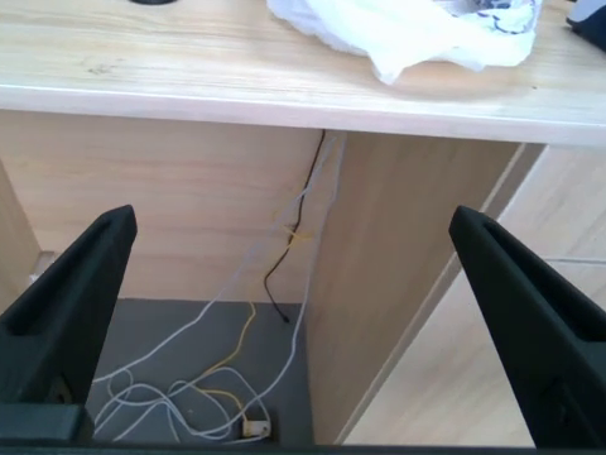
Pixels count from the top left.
sensor-to-surface at column 131, row 109 distance:
12.0 inches
Euclidean distance the surface at column 131, row 109 to the surface at column 9, row 430:
11.4 inches
the surface at column 97, row 125 camera range:
31.1 inches
the surface at column 314, row 182 to the surface at column 148, row 47 dist:
23.7 inches
camera-to-surface at column 9, row 430 distance:
2.3 inches
which farther the surface at column 148, row 47 or the surface at column 314, row 182:
the surface at column 314, row 182
